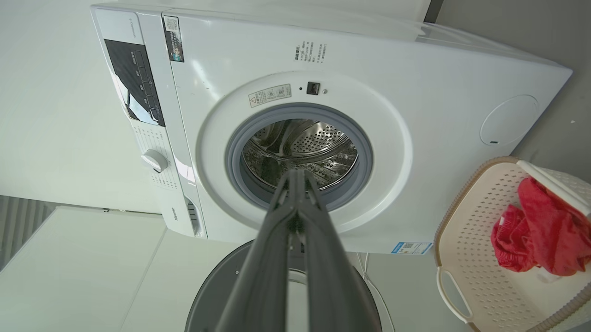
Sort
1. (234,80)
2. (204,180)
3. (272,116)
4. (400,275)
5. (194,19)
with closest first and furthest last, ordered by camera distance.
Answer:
(194,19) < (234,80) < (272,116) < (204,180) < (400,275)

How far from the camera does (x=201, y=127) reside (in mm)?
452

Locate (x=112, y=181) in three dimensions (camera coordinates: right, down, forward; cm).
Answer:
(-104.8, 10.0, 130.8)

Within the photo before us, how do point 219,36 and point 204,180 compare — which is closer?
point 219,36

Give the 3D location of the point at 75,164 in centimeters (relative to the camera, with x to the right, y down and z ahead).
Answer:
(-119.8, -0.2, 121.7)

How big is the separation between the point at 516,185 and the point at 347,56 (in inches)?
16.40

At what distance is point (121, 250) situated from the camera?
124.6cm

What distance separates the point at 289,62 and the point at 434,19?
80.1cm

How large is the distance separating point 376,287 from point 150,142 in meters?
1.17

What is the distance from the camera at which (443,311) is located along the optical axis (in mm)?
674

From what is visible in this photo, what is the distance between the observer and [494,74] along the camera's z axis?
37.5 cm

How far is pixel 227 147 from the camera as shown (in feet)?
1.64

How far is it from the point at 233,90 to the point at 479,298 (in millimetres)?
632

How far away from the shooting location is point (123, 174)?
4.160 feet

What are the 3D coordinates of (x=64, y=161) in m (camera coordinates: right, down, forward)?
(-1.240, -0.017, 1.198)

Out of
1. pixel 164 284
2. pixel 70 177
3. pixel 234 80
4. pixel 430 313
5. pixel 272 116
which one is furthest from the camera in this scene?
pixel 70 177

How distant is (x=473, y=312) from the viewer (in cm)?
42.4

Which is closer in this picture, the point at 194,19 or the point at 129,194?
the point at 194,19

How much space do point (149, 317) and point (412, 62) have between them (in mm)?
1342

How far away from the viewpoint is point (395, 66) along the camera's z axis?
368 mm

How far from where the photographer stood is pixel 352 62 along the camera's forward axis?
1.197 ft

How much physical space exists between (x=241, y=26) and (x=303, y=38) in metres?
0.09

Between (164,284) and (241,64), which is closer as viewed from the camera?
(241,64)
